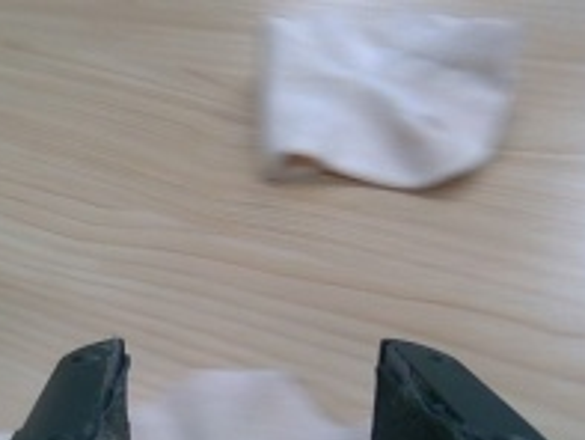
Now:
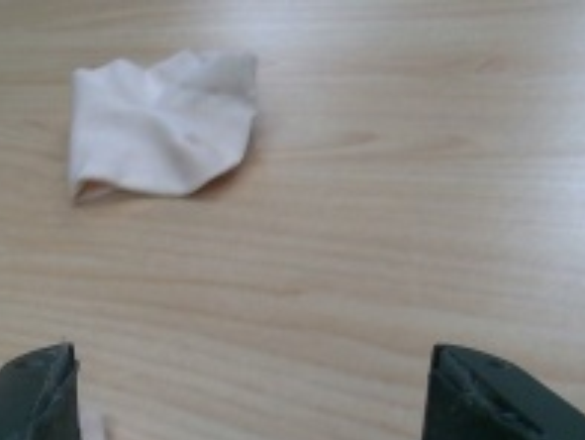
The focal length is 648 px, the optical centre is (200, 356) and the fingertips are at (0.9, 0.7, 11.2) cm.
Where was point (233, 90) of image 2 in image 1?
[480, 68]
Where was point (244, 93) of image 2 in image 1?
[495, 73]
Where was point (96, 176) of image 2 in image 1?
[303, 151]
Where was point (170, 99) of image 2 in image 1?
[391, 68]
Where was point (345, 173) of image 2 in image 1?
out of view
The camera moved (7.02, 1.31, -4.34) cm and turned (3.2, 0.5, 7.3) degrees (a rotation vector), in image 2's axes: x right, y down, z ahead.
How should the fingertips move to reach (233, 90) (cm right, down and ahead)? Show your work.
In image 1: (480, 68)
Lens distortion: small
Corrected for the turn = (480, 68) rotated by (-3.2, -0.5, -7.3) degrees = (431, 80)
Disparity in x = 431 - 233 = 198 px
Pixels from centre = 431 - 200 = 231 px
Depth = (focal length * move right - pixels from centre * move ahead) / disparity = (648 * 7.02 - 231 * (-4.34)) / 198 = (4548.96 - (-1002.54)) / 198 = 5551.5 / 198 = 28.0 cm
Right of the camera = (x - centre x) * depth / focal length = (233 - 200) * 28.0 / 648 = 1.4 cm
Down from the camera = (y - centre y) * depth / focal length = (90 - 356) * 28.0 / 648 = -11.5 cm
From the fingertips = (right, down, depth) - fingertips = (1.4, -11.5, 28.0) - (0.9, 0.7, 11.2) = (0.5, -12.2, 16.8) cm
Between the fingers? no
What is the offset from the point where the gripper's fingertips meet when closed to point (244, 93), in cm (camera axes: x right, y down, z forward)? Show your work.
In image 1: (495, 73)
Lens distortion: small
Corrected for the turn = (495, 73) rotated by (-3.2, -0.5, -7.3) degrees = (446, 82)
Disparity in x = 446 - 244 = 202 px
Pixels from centre = 446 - 200 = 246 px
Depth = (focal length * move right - pixels from centre * move ahead) / disparity = (648 * 7.02 - 246 * (-4.34)) / 202 = (4548.96 - (-1067.64)) / 202 = 5616.6 / 202 = 27.8 cm
Right of the camera = (x - centre x) * depth / focal length = (244 - 200) * 27.8 / 648 = 1.9 cm
Down from the camera = (y - centre y) * depth / focal length = (93 - 356) * 27.8 / 648 = -11.3 cm
From the fingertips = (right, down, depth) - fingertips = (1.9, -11.3, 27.8) - (0.9, 0.7, 11.2) = (1.0, -12.0, 16.6) cm
Between the fingers? no
